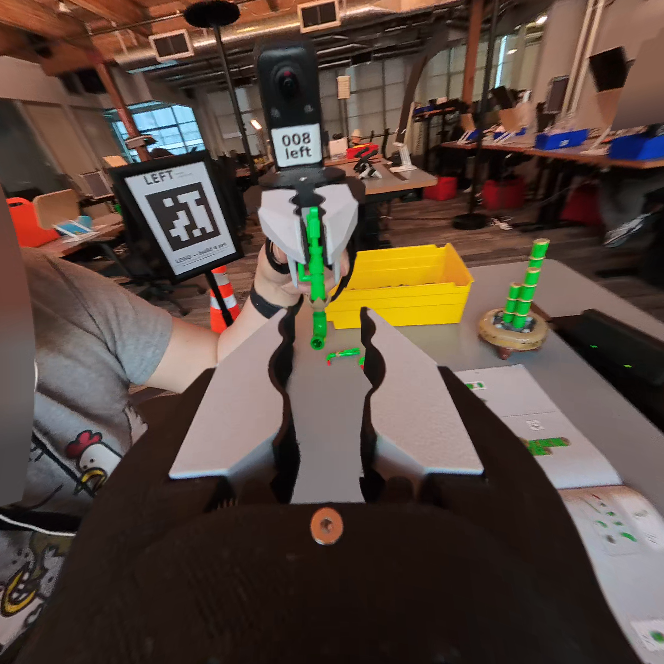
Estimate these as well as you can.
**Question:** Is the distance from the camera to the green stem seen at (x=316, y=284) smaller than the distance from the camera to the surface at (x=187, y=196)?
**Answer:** yes

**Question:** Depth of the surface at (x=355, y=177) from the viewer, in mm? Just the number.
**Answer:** 224

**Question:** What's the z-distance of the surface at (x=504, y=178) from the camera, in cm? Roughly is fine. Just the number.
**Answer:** 348

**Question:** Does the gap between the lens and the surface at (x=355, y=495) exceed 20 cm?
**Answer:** yes

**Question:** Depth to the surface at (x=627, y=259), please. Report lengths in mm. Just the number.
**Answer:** 2057

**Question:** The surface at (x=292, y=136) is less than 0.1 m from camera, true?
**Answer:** no

